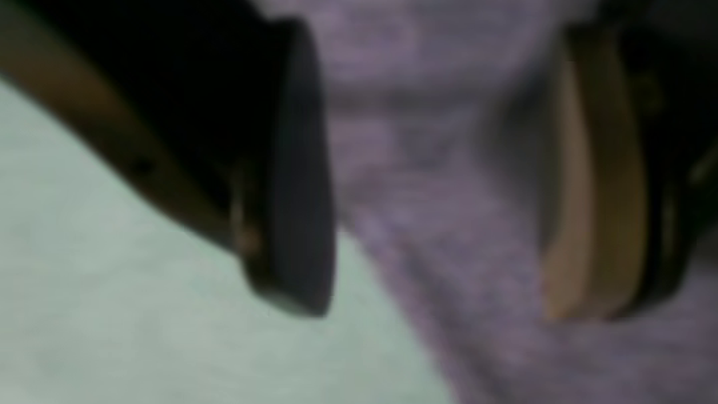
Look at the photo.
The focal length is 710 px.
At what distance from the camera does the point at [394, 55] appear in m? 0.150 m.
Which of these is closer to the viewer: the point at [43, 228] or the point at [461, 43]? The point at [461, 43].
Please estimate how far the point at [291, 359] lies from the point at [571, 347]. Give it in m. 0.068 m.
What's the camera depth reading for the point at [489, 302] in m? 0.141 m.
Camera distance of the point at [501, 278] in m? 0.139 m.
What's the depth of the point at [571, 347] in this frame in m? 0.132 m.
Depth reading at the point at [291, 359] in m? 0.169 m.
